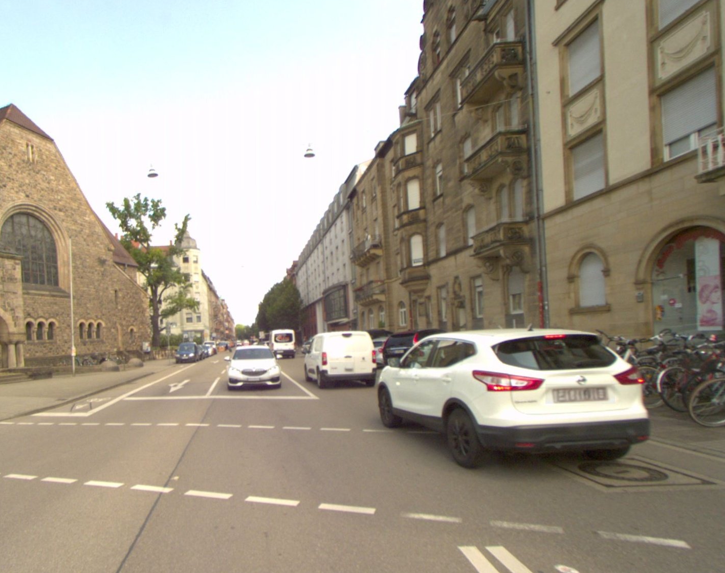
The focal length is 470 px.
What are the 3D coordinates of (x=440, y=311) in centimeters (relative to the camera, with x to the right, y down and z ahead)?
(433, 168, 3031)

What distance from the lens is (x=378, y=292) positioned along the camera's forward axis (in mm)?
39015

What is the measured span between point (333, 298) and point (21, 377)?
40.8m

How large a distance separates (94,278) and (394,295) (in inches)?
993

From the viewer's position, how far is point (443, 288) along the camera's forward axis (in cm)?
3015

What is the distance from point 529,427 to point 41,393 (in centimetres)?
1797

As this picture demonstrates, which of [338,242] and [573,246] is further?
[338,242]

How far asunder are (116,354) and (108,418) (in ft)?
98.1

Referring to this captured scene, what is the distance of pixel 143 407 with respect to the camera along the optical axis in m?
12.1

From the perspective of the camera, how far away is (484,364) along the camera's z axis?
543cm

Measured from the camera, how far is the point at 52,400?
13.4 meters

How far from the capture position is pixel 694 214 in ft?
48.6

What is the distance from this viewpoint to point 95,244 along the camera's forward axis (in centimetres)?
3701

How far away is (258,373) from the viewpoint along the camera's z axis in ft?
46.7

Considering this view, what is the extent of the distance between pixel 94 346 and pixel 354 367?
3083 centimetres

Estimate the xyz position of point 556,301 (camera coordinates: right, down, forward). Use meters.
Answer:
(6.90, 0.71, 19.94)

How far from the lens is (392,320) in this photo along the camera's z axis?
38456mm

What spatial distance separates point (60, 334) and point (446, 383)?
3554 cm

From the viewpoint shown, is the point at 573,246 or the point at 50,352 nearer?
the point at 573,246

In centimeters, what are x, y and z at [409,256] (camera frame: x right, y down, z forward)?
(259, -179, 3229)

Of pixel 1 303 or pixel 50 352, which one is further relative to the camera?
pixel 50 352

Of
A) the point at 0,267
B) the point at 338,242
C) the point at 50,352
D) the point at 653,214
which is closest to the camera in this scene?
the point at 653,214

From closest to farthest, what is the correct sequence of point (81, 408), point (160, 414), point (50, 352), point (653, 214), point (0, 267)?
1. point (160, 414)
2. point (81, 408)
3. point (653, 214)
4. point (0, 267)
5. point (50, 352)
